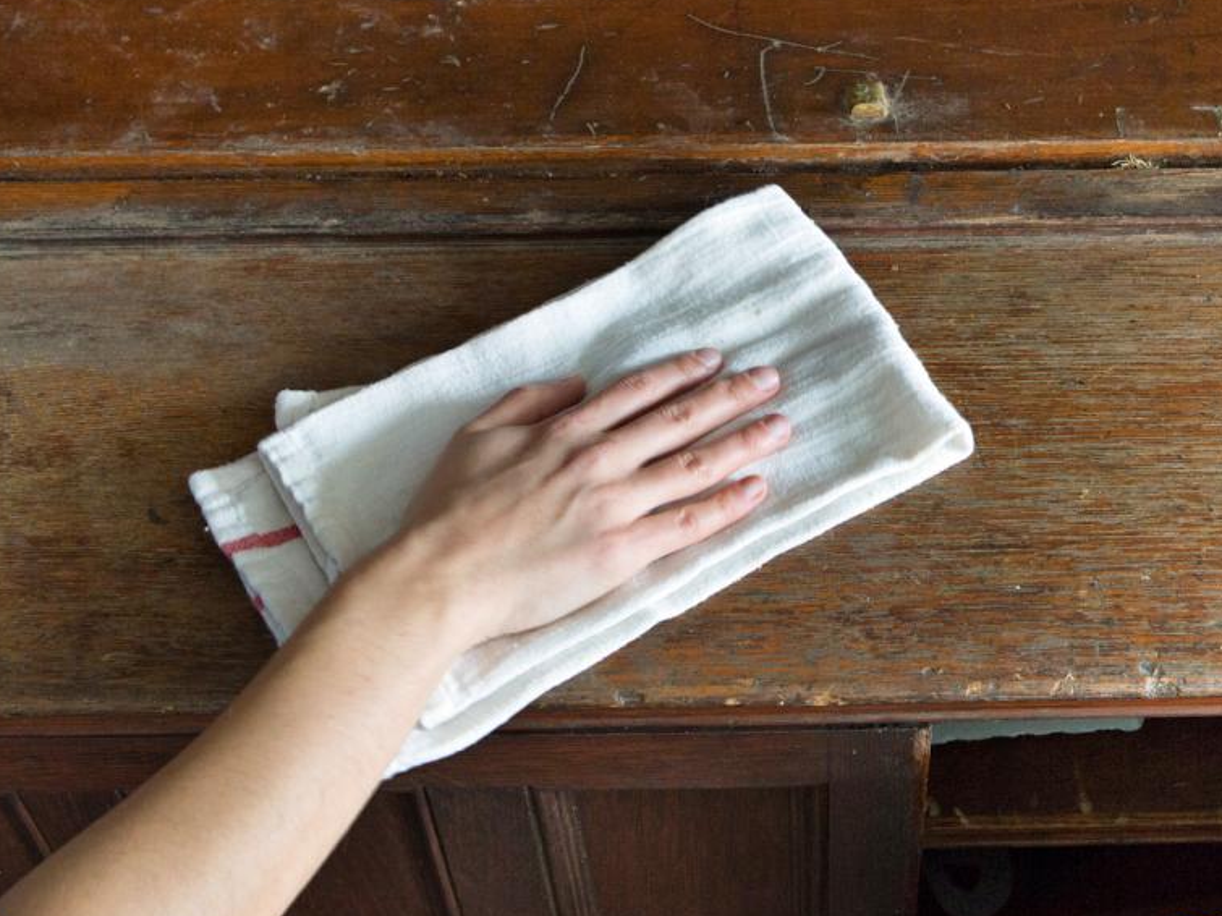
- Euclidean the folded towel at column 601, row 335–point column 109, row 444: 198 mm
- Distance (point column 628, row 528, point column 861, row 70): 263 mm
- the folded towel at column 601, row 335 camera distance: 946 mm
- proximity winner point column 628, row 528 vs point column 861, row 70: point column 628, row 528
